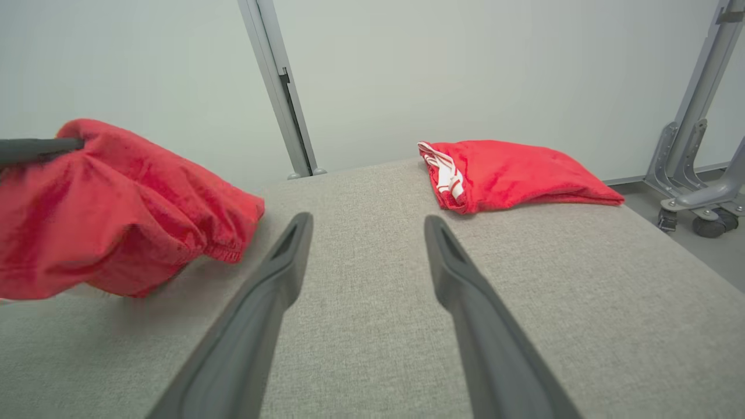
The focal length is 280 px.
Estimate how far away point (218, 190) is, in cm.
25.9
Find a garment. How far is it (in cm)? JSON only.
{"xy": [116, 203], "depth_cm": 18.9}
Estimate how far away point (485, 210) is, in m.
0.313
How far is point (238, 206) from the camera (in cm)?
27.3
